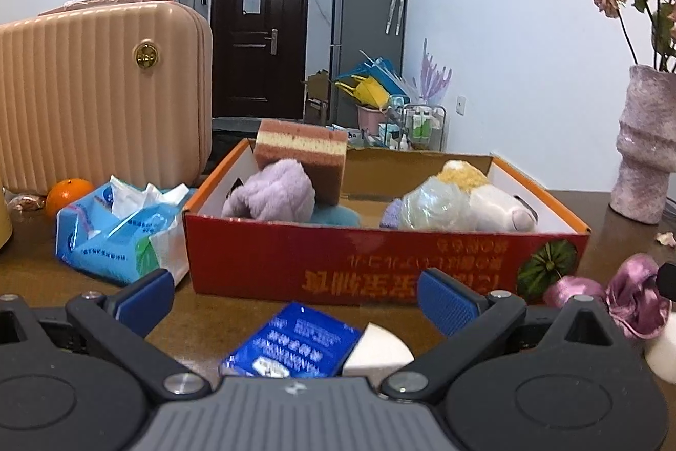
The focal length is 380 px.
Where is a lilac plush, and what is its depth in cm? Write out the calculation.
Position in the image: (271, 189)
Opposite edges: (235, 188), (315, 191)
Apparent size = √((315 − 235)² + (191 − 188)²) = 80 px
Actual size ≈ 5.7 cm
Distance from the camera = focal length × actual size ÷ apparent size = 380 × 5.7 ÷ 80 = 27.1 cm
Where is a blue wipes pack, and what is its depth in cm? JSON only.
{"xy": [120, 230], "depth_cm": 28.4}
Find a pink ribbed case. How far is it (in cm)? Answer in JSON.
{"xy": [94, 102], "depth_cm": 37.4}
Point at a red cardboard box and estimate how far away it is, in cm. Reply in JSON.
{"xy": [381, 261], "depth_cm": 25.9}
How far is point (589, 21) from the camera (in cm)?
75.9
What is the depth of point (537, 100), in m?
1.073
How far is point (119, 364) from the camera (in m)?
0.065
